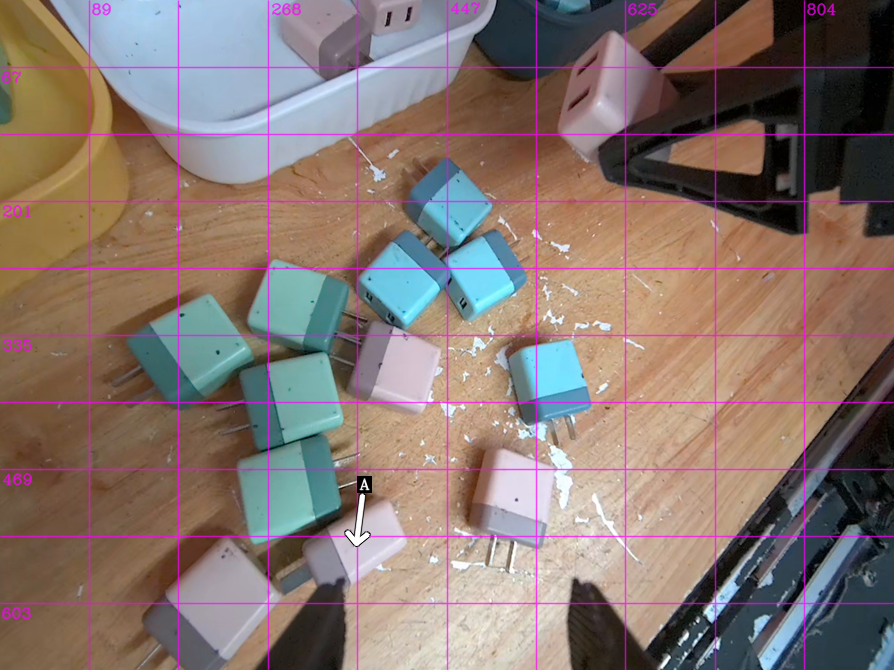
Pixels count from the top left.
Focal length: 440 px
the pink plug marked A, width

I'd say 1.0 inches.

